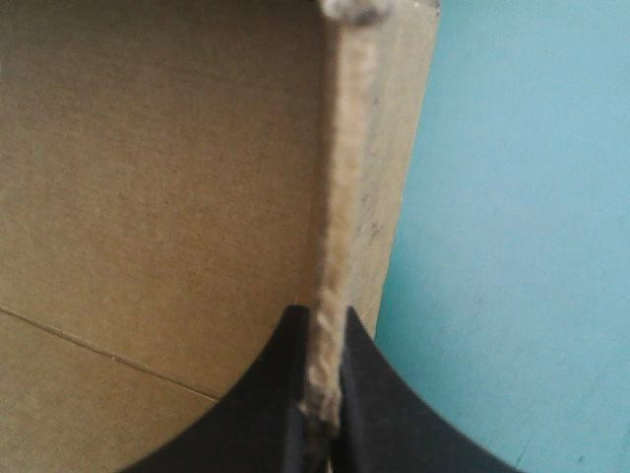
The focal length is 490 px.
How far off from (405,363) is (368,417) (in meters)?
0.292

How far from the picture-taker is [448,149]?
1.264ft

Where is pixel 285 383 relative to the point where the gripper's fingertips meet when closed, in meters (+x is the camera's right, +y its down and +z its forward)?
(-0.006, -0.003, -0.039)

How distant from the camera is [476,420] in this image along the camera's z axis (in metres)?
0.331

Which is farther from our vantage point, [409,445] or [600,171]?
[600,171]

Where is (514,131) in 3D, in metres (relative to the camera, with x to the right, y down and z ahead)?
(0.155, -0.064, 0.380)

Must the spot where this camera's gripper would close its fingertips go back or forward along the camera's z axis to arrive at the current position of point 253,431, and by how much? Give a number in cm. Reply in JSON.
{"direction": "back", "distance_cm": 5.4}

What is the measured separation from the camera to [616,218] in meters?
0.348

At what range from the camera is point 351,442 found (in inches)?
2.70

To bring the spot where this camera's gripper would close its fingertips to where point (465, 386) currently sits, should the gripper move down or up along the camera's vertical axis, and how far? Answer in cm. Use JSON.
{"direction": "down", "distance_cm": 8.7}

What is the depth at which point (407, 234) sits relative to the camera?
1.223 feet

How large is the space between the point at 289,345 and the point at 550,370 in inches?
11.68

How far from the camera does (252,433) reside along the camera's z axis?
6.8cm

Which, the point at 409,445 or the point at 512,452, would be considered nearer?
the point at 409,445

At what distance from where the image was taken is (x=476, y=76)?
39.8 centimetres

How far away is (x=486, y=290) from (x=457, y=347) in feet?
0.152

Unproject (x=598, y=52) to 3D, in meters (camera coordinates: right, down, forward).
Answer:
(0.222, -0.126, 0.384)

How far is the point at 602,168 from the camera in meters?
0.360

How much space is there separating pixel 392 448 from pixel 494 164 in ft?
1.127

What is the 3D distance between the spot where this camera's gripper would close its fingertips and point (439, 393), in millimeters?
252

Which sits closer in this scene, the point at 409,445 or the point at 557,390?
the point at 409,445

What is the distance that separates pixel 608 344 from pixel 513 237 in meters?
0.091

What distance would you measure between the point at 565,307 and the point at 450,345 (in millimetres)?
83

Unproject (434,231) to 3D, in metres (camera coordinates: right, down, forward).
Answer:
(0.092, 0.013, 0.370)

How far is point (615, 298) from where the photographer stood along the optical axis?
33.5 cm
